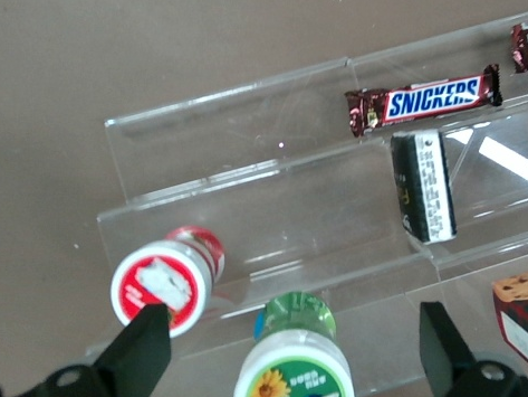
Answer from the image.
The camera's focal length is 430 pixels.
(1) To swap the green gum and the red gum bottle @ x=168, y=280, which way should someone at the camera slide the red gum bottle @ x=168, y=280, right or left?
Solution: right
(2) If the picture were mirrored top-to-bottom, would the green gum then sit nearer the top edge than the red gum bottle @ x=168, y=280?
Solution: yes
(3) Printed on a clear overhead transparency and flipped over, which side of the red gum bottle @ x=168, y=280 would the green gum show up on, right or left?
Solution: left
